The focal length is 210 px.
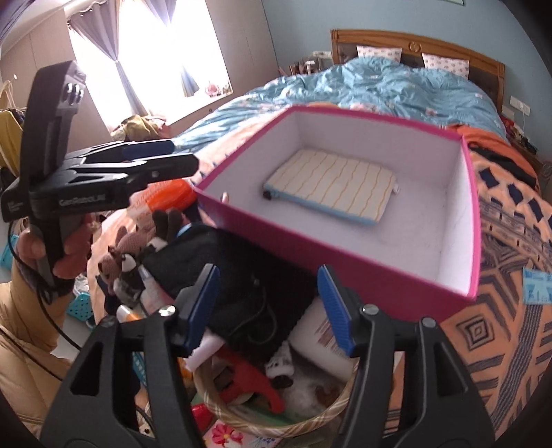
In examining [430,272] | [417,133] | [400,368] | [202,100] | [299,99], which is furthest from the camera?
[202,100]

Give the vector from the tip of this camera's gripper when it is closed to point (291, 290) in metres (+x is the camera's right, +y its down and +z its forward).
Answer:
(0.022, 0.034, 0.062)

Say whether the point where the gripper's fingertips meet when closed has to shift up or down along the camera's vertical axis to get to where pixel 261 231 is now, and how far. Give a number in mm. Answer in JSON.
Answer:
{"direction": "up", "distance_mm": 22}

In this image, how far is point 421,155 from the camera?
0.839 feet

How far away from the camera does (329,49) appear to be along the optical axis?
5.750 ft

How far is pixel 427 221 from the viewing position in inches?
9.31

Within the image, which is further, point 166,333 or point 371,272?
point 371,272

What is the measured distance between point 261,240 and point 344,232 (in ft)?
0.390

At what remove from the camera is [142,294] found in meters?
0.237

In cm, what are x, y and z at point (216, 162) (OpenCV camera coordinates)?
(-12.0, -12.5, 48.0)

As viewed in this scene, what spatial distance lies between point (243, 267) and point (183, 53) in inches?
103.79

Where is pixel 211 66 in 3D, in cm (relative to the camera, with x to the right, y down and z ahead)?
(-67.7, -180.4, 202.6)

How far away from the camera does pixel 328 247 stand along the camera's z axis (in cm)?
15.4

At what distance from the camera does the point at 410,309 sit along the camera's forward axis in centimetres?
14.1

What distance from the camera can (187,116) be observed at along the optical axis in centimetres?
203.2

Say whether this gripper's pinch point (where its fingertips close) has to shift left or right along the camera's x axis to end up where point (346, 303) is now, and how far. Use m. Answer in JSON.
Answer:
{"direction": "right", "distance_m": 0.031}

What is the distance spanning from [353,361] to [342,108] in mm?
339

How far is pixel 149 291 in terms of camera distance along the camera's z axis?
23.3 cm

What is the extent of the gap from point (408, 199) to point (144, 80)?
2556 mm

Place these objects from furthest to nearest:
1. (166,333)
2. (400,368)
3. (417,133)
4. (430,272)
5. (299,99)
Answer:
(299,99) → (417,133) → (430,272) → (400,368) → (166,333)

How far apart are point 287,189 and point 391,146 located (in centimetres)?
18.4

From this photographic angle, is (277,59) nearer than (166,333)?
No

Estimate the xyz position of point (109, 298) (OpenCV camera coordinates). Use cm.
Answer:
(-26.3, 13.8, 26.0)

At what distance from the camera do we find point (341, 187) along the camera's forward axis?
302mm

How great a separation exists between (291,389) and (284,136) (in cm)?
35.5

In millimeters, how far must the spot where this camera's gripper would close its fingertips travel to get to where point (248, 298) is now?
62

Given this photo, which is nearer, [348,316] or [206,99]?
[348,316]
